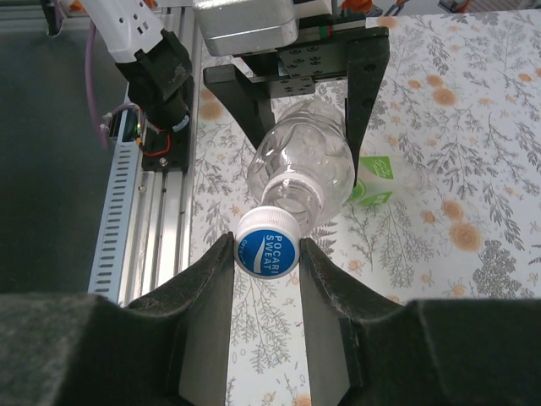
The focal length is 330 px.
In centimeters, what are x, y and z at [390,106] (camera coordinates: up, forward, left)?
(16.2, 56.6, -20.3)

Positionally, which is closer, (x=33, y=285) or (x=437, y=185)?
(x=33, y=285)

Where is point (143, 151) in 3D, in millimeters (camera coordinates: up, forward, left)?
(77, 515, 200)

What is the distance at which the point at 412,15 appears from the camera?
682mm

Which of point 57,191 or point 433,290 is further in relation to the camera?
point 57,191

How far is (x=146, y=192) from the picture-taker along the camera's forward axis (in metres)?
0.495

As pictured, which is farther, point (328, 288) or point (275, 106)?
point (275, 106)

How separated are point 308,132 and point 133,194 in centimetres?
37.4

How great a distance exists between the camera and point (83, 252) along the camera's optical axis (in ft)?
1.484

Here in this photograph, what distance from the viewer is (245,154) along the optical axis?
52.5 cm

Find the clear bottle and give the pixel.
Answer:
[308,161]

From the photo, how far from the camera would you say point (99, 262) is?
17.54 inches

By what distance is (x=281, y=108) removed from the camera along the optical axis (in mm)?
565

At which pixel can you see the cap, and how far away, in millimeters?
[265,251], 123 millimeters

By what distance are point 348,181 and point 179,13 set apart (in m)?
0.665

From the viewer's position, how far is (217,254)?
117 mm

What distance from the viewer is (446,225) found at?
464mm

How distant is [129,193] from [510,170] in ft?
1.903

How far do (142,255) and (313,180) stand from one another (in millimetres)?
347
